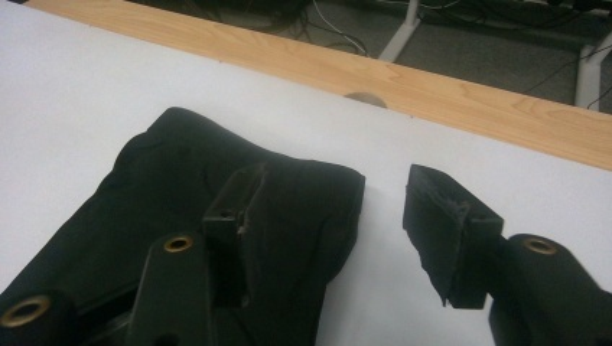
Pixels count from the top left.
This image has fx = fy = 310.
(1) What's farther from the viewpoint: the spot at pixel (185, 209) or the spot at pixel (487, 129)?
Solution: The spot at pixel (487, 129)
(2) What's farther from the viewpoint: the spot at pixel (367, 91) or the spot at pixel (420, 67)?
Solution: The spot at pixel (420, 67)
(3) What's farther from the viewpoint: the spot at pixel (256, 126) or the spot at pixel (419, 265)?
Solution: The spot at pixel (256, 126)
(4) Next, the distance between the spot at pixel (256, 126) and the spot at pixel (416, 274). No need to be exact. Say it as you would aloud.
Solution: Seventeen centimetres
